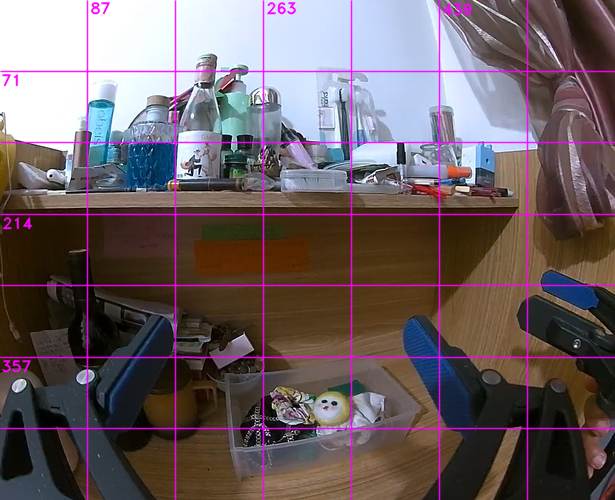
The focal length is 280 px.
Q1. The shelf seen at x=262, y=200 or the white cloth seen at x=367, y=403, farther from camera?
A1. The white cloth.

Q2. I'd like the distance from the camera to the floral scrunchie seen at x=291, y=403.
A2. Around 35.1 centimeters.

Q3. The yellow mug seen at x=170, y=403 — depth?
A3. Around 29.6 centimeters.

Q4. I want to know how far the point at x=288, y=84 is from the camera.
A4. Around 46.1 centimeters.

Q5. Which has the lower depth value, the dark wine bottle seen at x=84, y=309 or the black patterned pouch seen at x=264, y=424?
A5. The dark wine bottle.

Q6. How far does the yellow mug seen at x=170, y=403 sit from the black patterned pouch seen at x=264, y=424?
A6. Around 13.0 centimeters.

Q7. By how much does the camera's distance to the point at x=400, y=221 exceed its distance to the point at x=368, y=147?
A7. Around 14.4 centimeters.

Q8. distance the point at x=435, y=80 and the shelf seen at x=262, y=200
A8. Around 59.0 centimeters.

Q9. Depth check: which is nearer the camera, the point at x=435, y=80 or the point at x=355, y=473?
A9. The point at x=355, y=473.

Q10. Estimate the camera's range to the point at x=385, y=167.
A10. Around 31.3 centimeters.

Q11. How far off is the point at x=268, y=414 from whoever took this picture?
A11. Around 34.3 centimeters.

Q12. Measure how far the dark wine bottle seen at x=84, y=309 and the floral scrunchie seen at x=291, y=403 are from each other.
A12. Around 29.7 centimeters.

